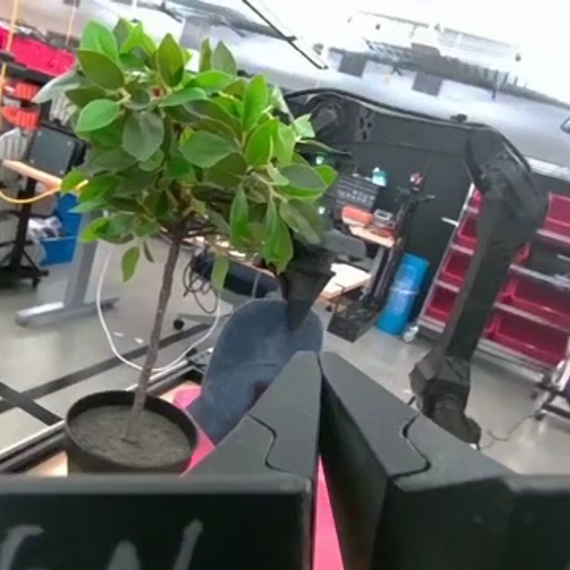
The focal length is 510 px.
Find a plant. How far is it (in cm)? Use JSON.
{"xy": [195, 173], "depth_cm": 34.9}
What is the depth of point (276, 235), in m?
0.403
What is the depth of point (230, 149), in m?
0.345
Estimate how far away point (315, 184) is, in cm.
38.0
